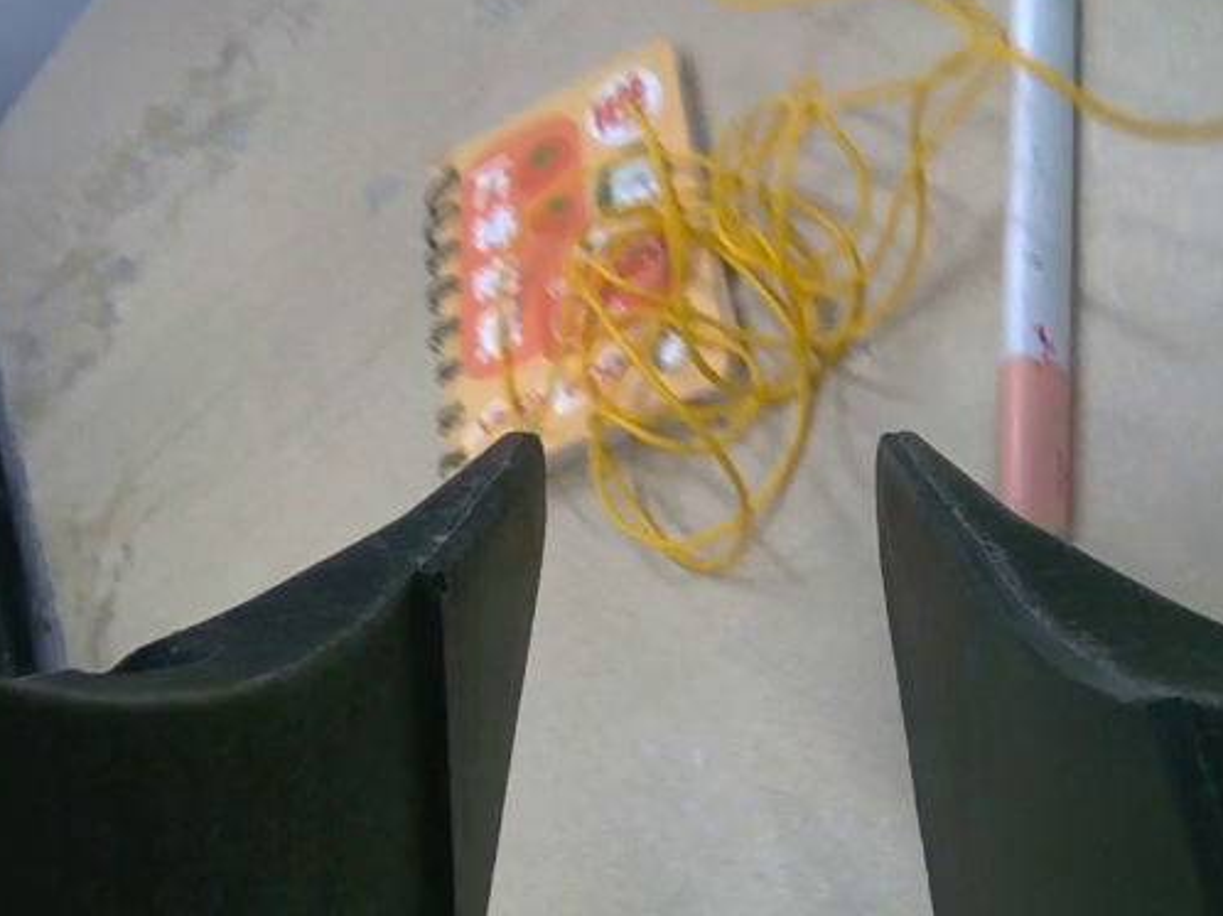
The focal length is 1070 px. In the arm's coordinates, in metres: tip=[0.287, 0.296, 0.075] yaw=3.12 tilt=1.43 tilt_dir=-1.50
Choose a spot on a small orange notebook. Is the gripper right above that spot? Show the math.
Small orange notebook: pixel (529, 190)
Where the gripper would land: (900, 567)
Error right in the picture ≈ -0.086 m
Error up in the picture ≈ 0.110 m
Picture right, in the arm's axes = (cos(yaw), sin(yaw)) = (cos(3.12), sin(3.12)) = (-1.000, 0.022)
Picture up, in the arm's axes = (-sin(yaw), cos(yaw)) = (-0.022, -1.000)
Move = error right × picture right + error up × picture up = -0.086 × (-1.000, 0.022) + 0.110 × (-0.022, -1.000) = (0.084, -0.112) m
New position = tip + move = (0.287, 0.296) + (0.084, -0.112) = (0.371, 0.184) m
Length of the move = √(0.084² + (-0.112)²) = 0.140 m
Lined up (within 0.02 m)? 0.140 ≥ 0.02, so no
